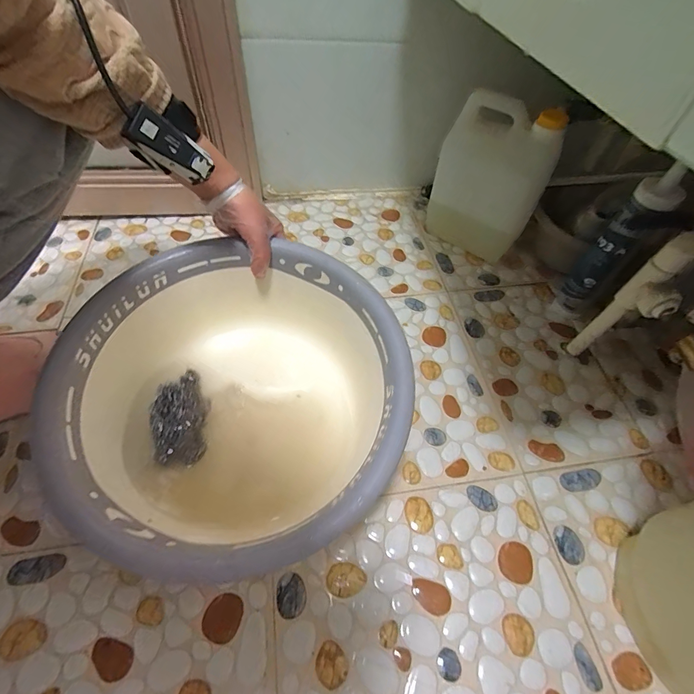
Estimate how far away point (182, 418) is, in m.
0.415
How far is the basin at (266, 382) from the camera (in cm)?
39.9
